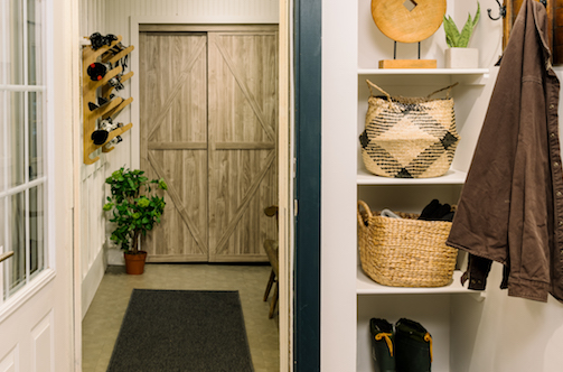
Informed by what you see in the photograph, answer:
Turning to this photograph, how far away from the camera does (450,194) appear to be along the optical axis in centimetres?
269

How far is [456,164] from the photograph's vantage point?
2661 mm

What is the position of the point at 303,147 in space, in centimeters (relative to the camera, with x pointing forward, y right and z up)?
(205, 7, 14)

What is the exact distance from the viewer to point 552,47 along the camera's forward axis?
1.93 meters

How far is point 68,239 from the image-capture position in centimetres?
252

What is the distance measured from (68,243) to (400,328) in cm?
147

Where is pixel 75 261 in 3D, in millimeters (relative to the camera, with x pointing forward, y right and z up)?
(2582, -919, -332)

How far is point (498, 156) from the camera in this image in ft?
6.23

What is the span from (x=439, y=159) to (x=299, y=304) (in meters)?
0.79

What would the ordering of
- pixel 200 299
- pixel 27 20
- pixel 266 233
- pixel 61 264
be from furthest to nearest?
1. pixel 266 233
2. pixel 200 299
3. pixel 61 264
4. pixel 27 20

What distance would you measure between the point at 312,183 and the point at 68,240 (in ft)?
3.78

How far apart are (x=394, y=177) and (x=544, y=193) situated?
617 mm

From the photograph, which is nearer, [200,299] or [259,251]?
[200,299]

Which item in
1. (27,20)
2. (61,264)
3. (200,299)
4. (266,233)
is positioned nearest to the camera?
(27,20)

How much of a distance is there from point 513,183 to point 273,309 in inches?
88.7

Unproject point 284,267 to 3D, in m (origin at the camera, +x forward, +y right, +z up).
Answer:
(2.49, 0.01, -0.33)

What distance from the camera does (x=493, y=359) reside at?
2.44 meters

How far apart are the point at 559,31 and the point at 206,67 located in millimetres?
3293

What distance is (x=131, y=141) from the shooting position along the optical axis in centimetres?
474

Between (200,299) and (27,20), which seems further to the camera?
(200,299)

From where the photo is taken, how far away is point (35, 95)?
5.71 feet

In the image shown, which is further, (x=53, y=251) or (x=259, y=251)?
(x=259, y=251)

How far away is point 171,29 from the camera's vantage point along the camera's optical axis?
184 inches
